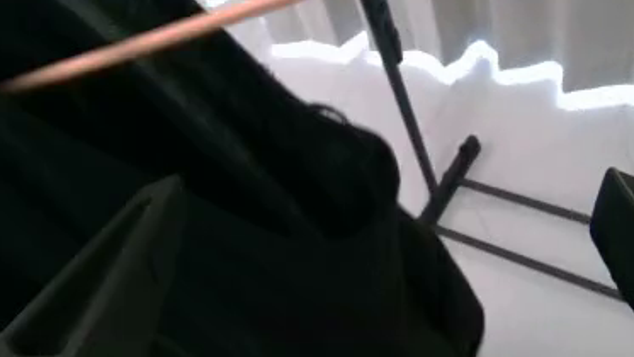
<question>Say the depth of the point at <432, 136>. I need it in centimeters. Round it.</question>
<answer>Roughly 143 cm.</answer>
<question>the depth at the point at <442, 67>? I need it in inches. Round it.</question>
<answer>Roughly 61 in.</answer>
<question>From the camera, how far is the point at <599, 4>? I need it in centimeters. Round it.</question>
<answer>Roughly 117 cm.</answer>
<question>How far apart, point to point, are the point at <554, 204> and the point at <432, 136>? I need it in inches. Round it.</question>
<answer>Roughly 14 in.</answer>
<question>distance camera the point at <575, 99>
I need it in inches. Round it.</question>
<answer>Roughly 52 in.</answer>
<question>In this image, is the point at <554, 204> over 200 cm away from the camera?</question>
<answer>No.</answer>
